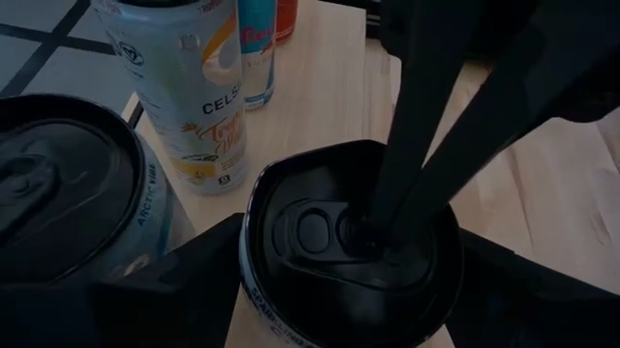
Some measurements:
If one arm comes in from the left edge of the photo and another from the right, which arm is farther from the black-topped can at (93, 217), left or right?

right

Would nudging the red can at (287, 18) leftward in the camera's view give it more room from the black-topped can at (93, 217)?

no

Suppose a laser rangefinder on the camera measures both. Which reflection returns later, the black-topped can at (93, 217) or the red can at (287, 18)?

the red can

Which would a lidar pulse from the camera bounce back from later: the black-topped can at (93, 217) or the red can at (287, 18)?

the red can

